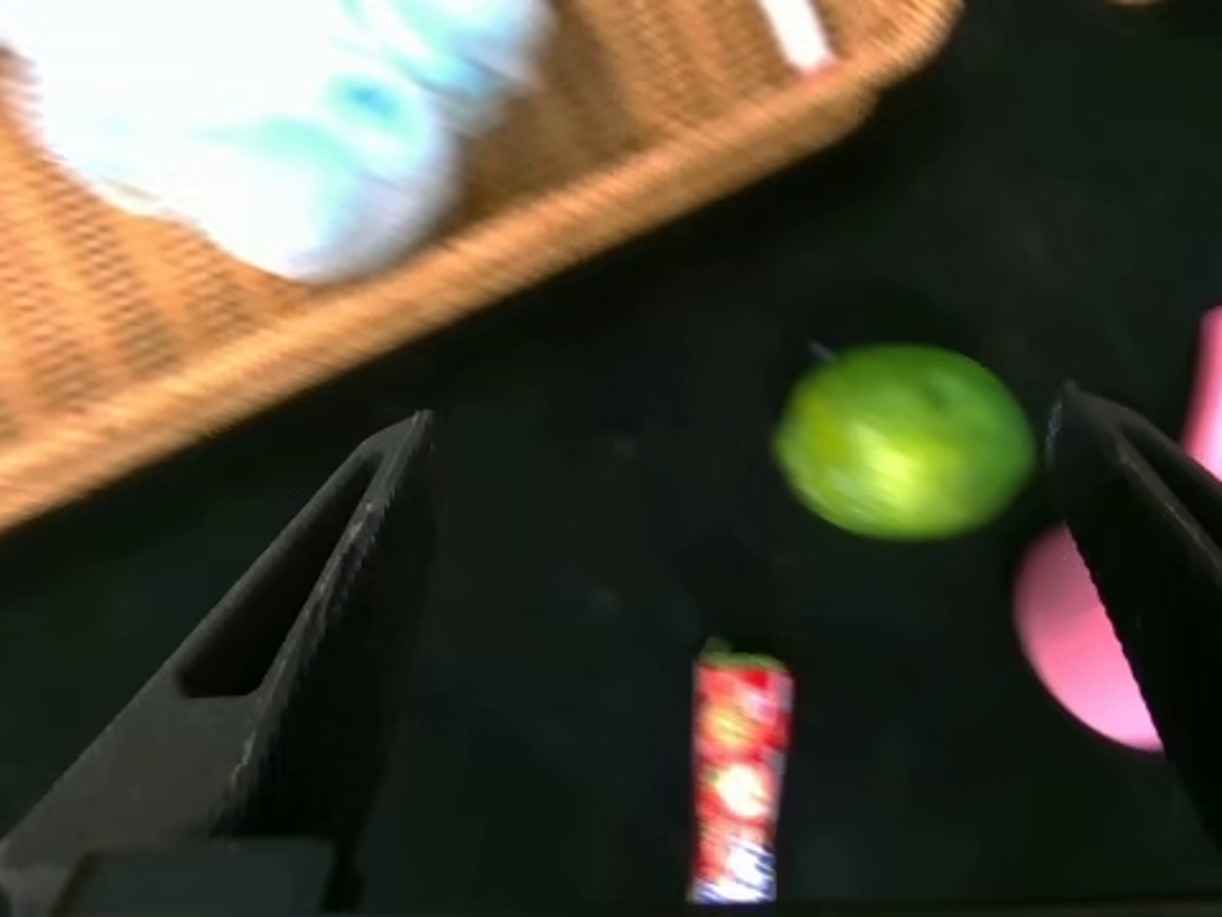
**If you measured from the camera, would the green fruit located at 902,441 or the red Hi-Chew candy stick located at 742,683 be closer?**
green fruit

